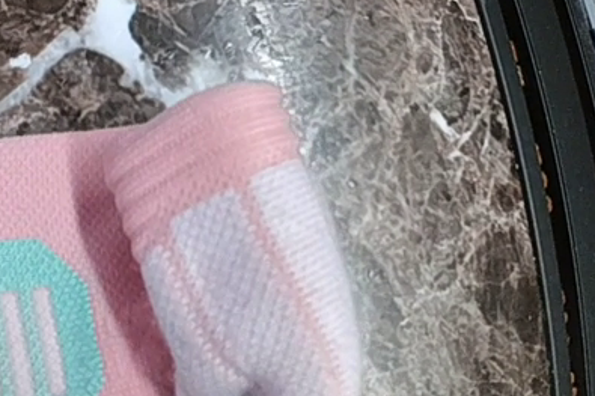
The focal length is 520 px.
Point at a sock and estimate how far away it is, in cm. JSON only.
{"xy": [234, 249], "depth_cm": 7.8}
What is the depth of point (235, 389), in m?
0.077
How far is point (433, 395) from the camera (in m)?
0.136
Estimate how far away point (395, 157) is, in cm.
14.0
